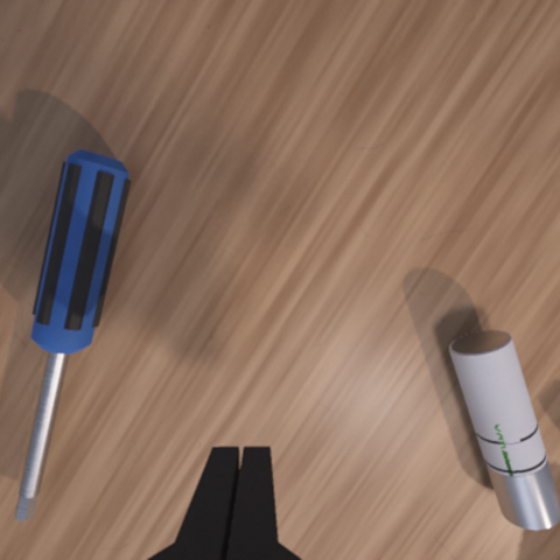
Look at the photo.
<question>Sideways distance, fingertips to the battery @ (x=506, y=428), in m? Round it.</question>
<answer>right by 0.09</answer>
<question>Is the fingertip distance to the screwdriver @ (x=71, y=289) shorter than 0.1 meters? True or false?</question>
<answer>True</answer>
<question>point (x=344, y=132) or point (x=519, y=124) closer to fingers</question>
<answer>point (x=344, y=132)</answer>
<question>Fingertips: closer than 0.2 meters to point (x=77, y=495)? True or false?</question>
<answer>True</answer>
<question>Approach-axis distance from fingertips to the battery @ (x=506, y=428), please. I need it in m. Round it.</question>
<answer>0.03</answer>
